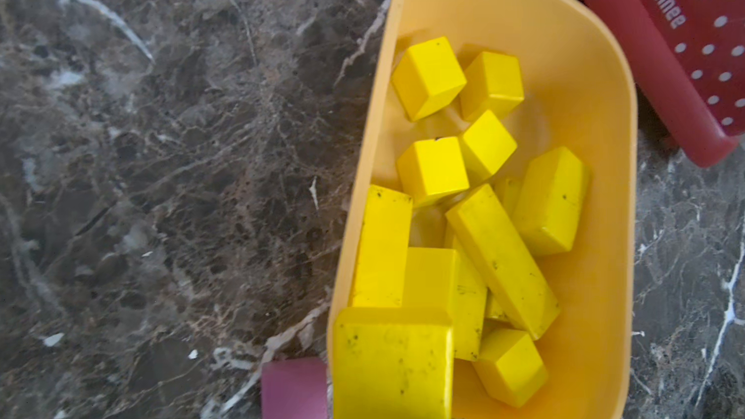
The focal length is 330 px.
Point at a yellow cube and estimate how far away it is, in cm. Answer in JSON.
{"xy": [428, 79], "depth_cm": 19.7}
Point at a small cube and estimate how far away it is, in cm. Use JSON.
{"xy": [511, 369], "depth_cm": 19.3}
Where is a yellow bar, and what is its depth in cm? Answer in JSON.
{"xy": [392, 365], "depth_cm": 8.0}
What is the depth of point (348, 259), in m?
0.132
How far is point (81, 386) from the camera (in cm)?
15.0
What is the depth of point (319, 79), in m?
0.208
